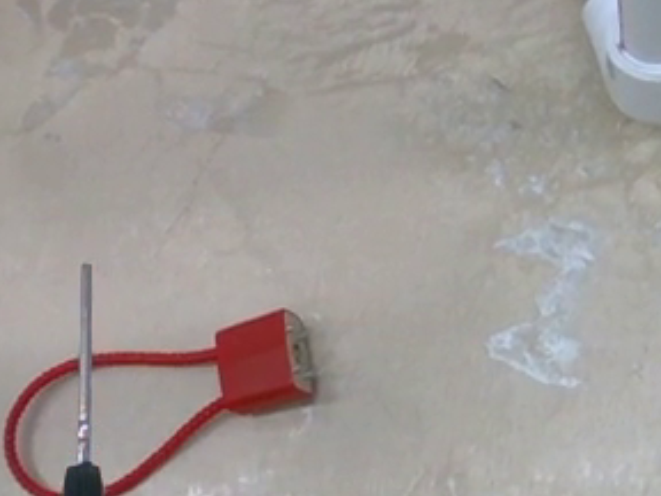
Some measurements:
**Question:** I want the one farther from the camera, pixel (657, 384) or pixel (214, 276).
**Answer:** Pixel (214, 276)

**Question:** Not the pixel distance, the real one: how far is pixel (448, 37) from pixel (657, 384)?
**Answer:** 15.1cm

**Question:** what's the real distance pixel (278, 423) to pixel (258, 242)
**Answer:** 7.5cm

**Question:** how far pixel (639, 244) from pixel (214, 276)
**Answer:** 15.5cm

